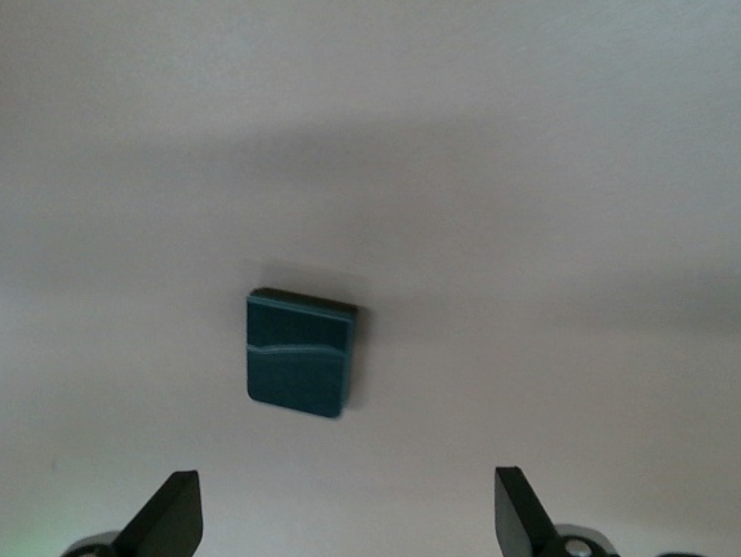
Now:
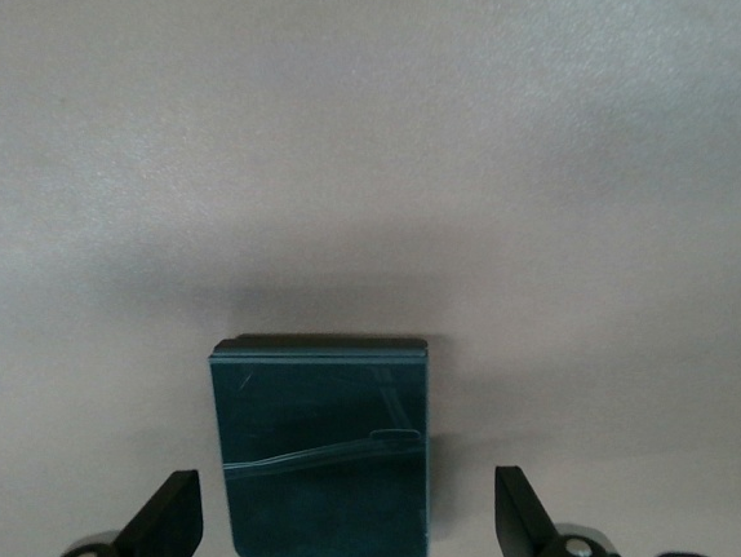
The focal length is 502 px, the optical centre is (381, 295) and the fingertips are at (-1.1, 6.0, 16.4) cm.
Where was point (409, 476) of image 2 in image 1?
[335, 371]
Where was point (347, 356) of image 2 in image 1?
[314, 311]
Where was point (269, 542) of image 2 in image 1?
[264, 391]
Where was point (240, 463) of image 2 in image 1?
[256, 350]
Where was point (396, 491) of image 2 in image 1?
[329, 377]
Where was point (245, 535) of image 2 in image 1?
[253, 386]
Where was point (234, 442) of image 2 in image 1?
[254, 338]
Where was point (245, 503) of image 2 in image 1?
[255, 371]
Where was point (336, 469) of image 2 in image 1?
[301, 362]
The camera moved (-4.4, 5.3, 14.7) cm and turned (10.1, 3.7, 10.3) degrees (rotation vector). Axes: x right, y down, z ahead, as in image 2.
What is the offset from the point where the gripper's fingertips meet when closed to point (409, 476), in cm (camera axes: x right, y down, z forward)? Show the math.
In image 1: (335, 371)
Lens distortion: small
Corrected for the turn = (335, 371) rotated by (-10.1, -3.7, -10.3) degrees = (323, 476)
Shift in x = 323 - 409 = -86 px
Pixels from centre = 323 - 381 = -58 px
Depth = (focal length * move right - pixels from centre * move ahead) / shift = (502 * (-4.4) - (-58) * 14.7) / (-86) = (-2208.8 - (-852.6)) / (-86) = -1356.2 / (-86) = 15.8 cm
Right of the camera = (x - centre x) * depth / focal length = (409 - 381) * 15.8 / 502 = 0.9 cm
Down from the camera = (y - centre y) * depth / focal length = (476 - 295) * 15.8 / 502 = 5.7 cm
From the fingertips = (right, down, depth) - fingertips = (0.9, 5.7, 15.8) - (-1.1, 6.0, 16.4) = (2.0, -0.3, -0.6) cm
Between the fingers? yes
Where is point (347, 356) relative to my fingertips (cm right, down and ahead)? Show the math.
In image 1: (314, 311)
Lens distortion: small
Corrected for the turn = (314, 311) rotated by (-10.1, -3.7, -10.3) degrees = (291, 416)
Shift in y = 416 - 356 = 60 px
Pixels from centre = 416 - 295 = 121 px
Depth = (focal length * move down - pixels from centre * move ahead) / shift = (502 * 5.3 - 121 * 14.7) / 60 = (2660.6 - 1778.7) / 60 = 881.9 / 60 = 14.7 cm
Right of the camera = (x - centre x) * depth / focal length = (347 - 381) * 14.7 / 502 = -1.0 cm
Down from the camera = (y - centre y) * depth / focal length = (356 - 295) * 14.7 / 502 = 1.8 cm
From the fingertips = (right, down, depth) - fingertips = (-1.0, 1.8, 14.7) - (-1.1, 6.0, 16.4) = (0.1, -4.2, -1.7) cm
Between the fingers? no
